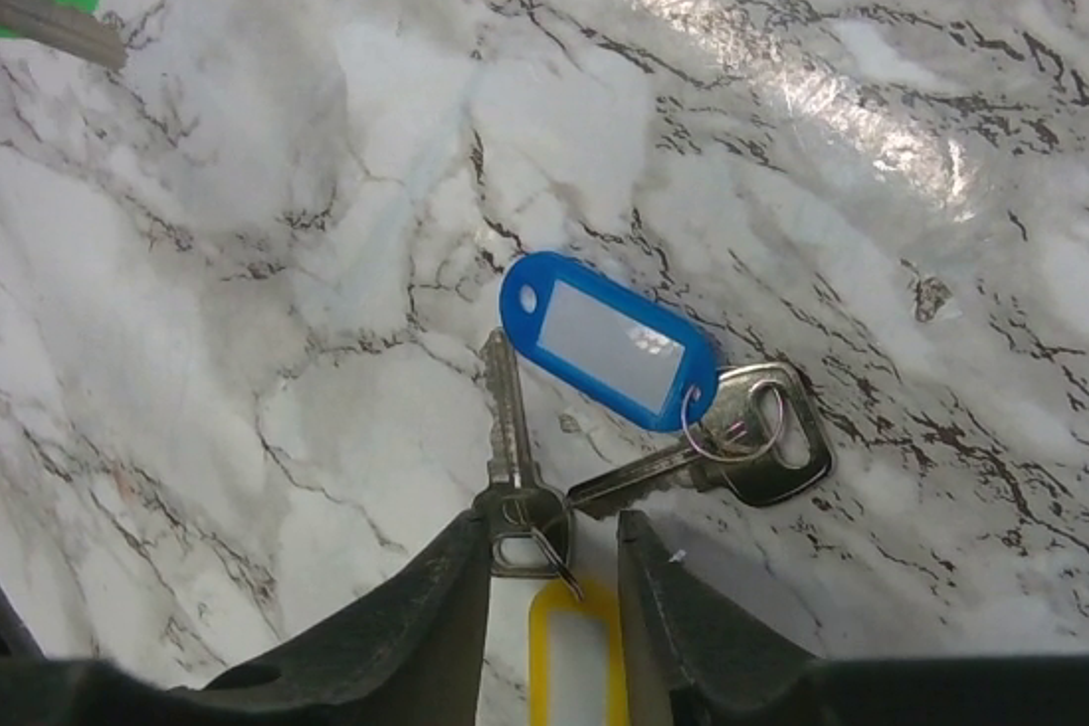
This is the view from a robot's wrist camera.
**Question:** As the camera sees it, how much left or right, up or down, and forward or back does the silver key at pixel [733, 422] need to travel to get to the blue tag at pixel [620, 347]? (in cm)
**Answer:** left 2, up 1, forward 0

**Question:** Quick one: the blue tag at pixel [620, 347] wider than 1 cm?
**Answer:** yes

